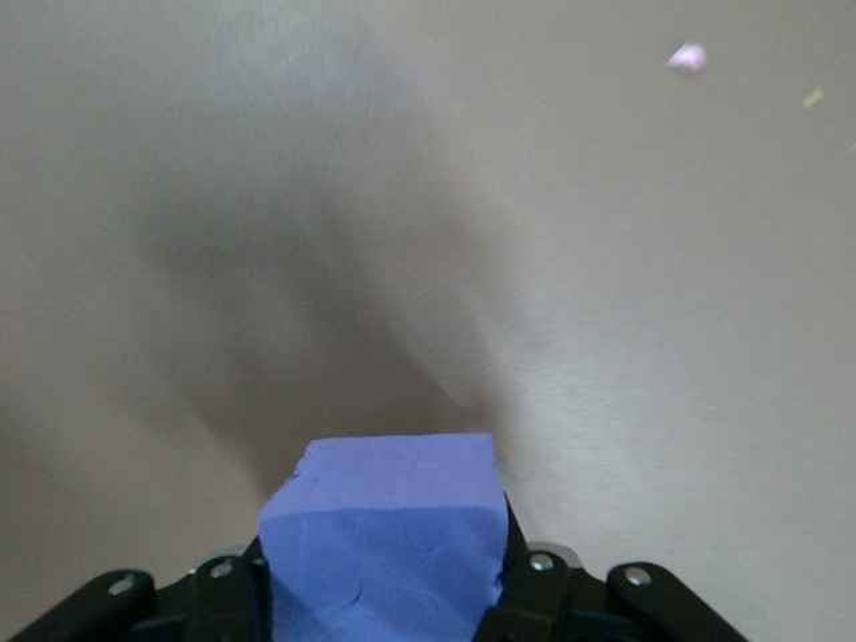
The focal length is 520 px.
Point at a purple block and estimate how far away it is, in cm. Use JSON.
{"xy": [384, 531], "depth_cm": 11.5}
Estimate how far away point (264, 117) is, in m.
0.184
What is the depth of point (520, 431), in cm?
19.0
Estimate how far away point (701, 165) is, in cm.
18.3
